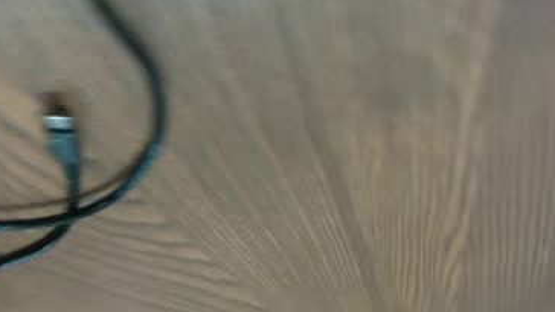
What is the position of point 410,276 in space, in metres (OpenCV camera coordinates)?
(0.112, 0.103, 0.435)

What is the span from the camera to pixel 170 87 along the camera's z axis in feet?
0.58

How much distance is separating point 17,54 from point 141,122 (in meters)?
0.05

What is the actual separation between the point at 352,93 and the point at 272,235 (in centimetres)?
11.6

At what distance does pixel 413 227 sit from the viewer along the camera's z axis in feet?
1.14

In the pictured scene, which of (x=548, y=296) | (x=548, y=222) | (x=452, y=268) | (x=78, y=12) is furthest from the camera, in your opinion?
(x=548, y=296)

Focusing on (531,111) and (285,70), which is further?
(531,111)

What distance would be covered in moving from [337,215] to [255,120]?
11.3 cm

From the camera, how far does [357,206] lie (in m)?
0.30

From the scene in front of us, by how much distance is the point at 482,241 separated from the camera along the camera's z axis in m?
0.41

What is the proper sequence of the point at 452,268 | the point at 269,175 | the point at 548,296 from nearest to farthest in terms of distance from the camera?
the point at 269,175 → the point at 452,268 → the point at 548,296

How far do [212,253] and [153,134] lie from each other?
12.1cm

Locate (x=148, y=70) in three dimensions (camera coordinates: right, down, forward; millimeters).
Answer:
(-45, -29, 169)

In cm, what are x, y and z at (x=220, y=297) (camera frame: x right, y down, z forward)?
(-4.2, 10.4, 35.6)

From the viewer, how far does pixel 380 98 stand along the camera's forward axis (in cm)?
22.2

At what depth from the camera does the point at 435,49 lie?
208 millimetres

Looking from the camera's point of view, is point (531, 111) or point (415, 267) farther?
point (415, 267)

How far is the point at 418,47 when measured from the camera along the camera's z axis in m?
0.20

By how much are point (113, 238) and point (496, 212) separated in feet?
0.87

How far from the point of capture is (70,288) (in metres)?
0.28

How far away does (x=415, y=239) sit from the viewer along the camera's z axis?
0.37 metres

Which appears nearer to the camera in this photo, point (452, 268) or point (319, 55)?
point (319, 55)

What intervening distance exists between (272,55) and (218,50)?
0.067 feet
